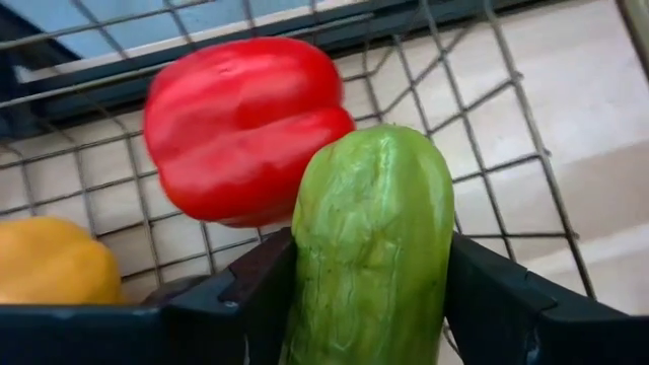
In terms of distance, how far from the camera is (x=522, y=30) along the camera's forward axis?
0.706ft

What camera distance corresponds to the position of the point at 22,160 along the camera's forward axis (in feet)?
0.592

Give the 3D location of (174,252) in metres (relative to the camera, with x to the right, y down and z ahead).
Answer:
(-0.085, 0.037, 0.181)

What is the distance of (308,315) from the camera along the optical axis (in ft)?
0.284

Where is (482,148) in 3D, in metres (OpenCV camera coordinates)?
(0.100, -0.024, 0.211)

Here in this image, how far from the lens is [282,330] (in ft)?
0.283

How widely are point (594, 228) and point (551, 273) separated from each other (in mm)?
39

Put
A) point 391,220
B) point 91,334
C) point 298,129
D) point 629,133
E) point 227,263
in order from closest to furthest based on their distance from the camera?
point 91,334 → point 391,220 → point 298,129 → point 227,263 → point 629,133

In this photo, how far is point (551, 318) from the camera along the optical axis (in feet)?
0.173

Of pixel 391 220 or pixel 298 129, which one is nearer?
pixel 391 220

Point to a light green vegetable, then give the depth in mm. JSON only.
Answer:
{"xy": [370, 243], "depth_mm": 83}

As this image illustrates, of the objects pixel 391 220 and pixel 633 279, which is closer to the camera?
pixel 391 220

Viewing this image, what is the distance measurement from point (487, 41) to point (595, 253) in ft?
0.489

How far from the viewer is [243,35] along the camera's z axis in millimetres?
193

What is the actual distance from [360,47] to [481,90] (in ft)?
0.276

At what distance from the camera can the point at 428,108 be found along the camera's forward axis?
0.697 ft

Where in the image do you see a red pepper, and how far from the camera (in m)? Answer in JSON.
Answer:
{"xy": [238, 128], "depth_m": 0.139}

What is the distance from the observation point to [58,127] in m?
0.184

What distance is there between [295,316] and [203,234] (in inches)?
4.41
